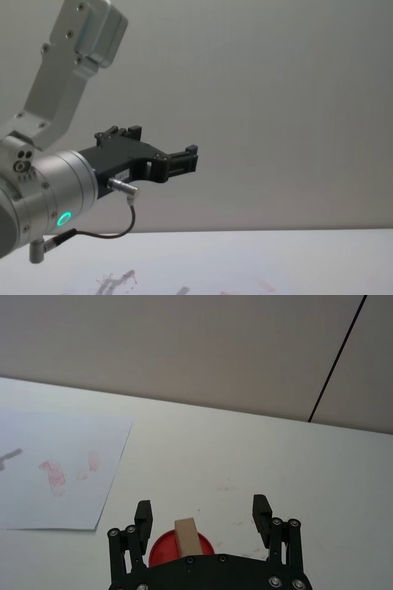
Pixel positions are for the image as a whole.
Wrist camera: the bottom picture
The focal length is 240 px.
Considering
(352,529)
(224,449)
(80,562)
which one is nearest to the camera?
(80,562)

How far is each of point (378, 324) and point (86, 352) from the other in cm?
44.6

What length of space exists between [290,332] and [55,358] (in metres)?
0.395

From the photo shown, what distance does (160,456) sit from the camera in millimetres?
341

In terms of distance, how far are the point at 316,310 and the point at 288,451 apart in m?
0.201

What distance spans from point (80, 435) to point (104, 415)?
0.184 ft

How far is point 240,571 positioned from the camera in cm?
10.4

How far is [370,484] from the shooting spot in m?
0.330

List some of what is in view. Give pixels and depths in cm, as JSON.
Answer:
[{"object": "stamp", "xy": [187, 536], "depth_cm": 21.6}]

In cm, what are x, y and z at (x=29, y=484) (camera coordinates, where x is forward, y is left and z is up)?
(28.9, 20.0, -5.1)

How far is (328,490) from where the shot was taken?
31.9 centimetres

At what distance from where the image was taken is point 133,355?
1.331 feet

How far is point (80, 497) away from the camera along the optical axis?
0.925 ft

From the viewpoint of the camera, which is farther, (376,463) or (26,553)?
(376,463)

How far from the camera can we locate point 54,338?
40.3 centimetres

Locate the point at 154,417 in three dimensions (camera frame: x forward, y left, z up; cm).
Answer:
(40.3, 6.9, 4.1)

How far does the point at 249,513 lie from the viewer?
0.935 feet

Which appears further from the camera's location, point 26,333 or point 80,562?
point 26,333
